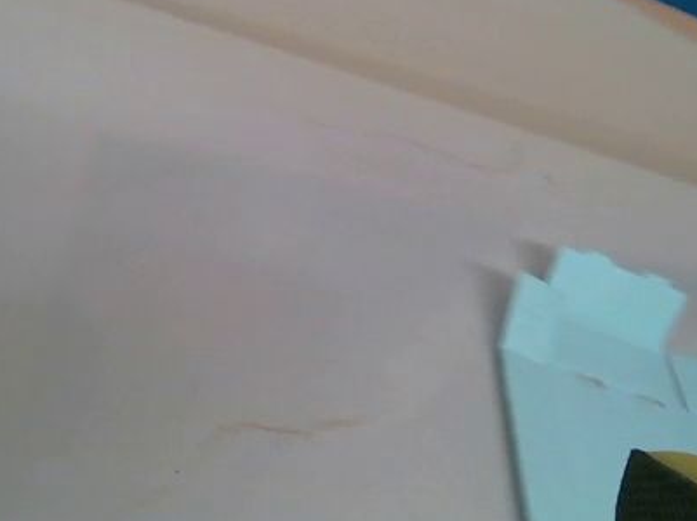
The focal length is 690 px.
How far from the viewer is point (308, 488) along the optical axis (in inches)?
11.42

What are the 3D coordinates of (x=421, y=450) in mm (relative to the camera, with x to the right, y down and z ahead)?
(33, 89, 330)

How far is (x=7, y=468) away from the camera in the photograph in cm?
23.5

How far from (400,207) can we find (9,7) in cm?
26.5

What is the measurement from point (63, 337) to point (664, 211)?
507 millimetres

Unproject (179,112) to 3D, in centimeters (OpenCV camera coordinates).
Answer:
(-9.9, -8.8, 39.2)

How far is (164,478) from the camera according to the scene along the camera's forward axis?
26.2 centimetres

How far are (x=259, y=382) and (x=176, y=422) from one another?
45 mm

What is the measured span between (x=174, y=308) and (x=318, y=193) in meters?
0.13

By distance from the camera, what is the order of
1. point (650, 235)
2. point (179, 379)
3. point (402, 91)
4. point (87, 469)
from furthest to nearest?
point (650, 235) > point (402, 91) > point (179, 379) > point (87, 469)

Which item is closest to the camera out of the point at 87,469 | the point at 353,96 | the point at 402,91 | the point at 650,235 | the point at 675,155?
the point at 87,469

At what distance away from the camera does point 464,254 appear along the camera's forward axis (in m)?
0.44

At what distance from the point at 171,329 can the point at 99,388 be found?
0.145 ft

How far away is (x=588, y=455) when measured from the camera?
0.38 meters

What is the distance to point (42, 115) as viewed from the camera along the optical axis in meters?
0.34

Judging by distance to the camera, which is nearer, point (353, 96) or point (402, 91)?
point (353, 96)

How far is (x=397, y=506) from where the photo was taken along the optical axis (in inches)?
12.04

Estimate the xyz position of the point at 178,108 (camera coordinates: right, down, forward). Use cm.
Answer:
(-10.1, -9.0, 39.4)

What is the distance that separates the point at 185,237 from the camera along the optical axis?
13.33 inches

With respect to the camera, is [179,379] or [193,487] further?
[179,379]

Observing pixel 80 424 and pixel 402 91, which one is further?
pixel 402 91

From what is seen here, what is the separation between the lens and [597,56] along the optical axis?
54.2cm

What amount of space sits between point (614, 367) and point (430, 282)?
130mm
